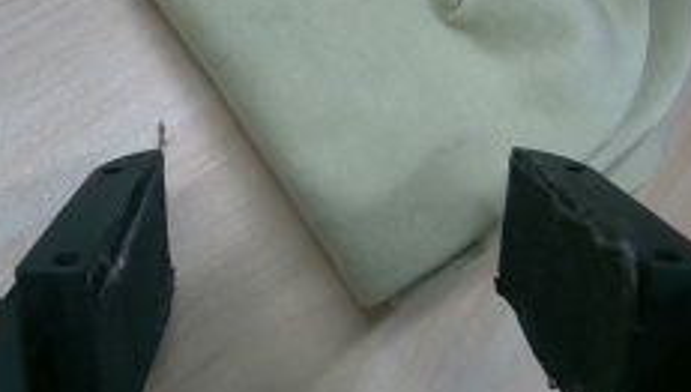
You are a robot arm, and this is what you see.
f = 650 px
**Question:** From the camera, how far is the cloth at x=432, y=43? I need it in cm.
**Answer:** Around 11.7 centimetres.

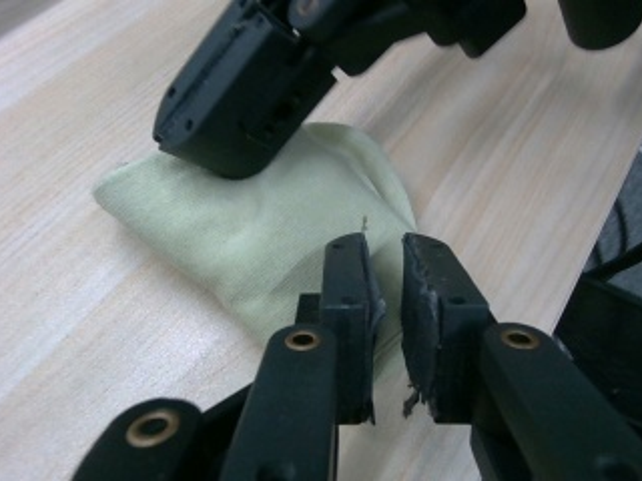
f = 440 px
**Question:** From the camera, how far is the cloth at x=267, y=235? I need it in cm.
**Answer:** Around 9.9 centimetres.

